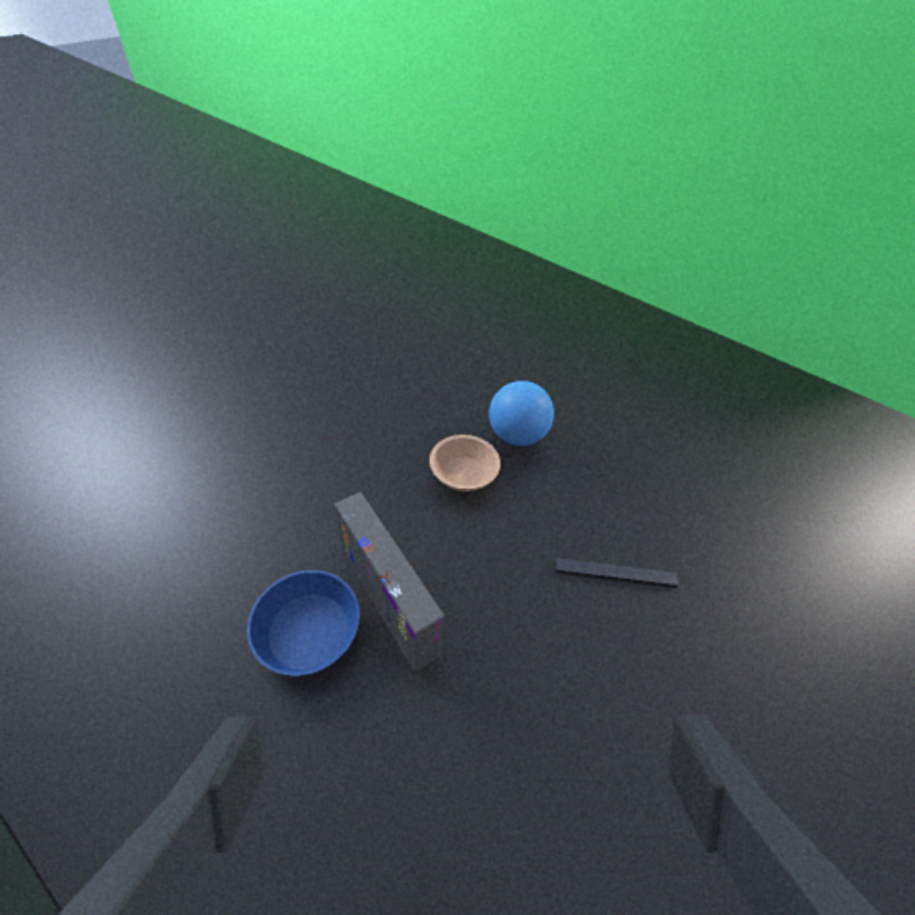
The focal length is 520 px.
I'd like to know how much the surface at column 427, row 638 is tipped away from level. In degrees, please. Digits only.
90
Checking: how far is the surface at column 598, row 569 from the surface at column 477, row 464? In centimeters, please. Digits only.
12.9
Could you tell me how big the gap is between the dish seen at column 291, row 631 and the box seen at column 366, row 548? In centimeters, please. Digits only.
1.1
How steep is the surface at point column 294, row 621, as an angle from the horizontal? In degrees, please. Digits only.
0
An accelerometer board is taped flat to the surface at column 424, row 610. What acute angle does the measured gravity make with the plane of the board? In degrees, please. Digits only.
90
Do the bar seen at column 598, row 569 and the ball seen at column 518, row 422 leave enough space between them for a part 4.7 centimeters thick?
yes
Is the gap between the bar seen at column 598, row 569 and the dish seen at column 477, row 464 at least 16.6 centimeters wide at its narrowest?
no
